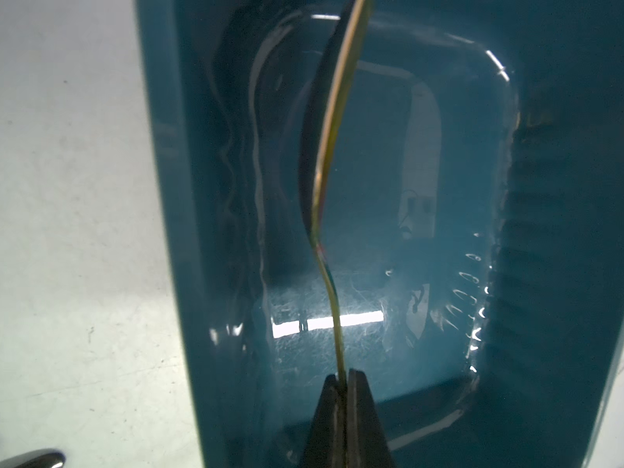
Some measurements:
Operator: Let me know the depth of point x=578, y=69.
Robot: 0.095 metres
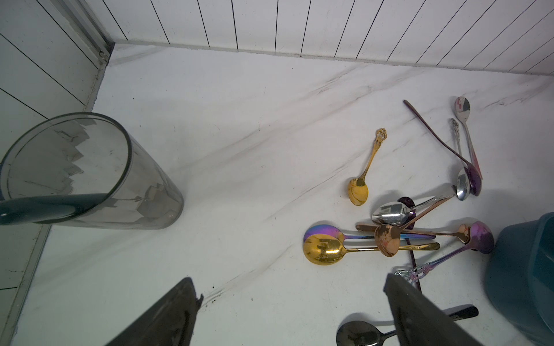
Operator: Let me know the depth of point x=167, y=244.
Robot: 0.247 metres
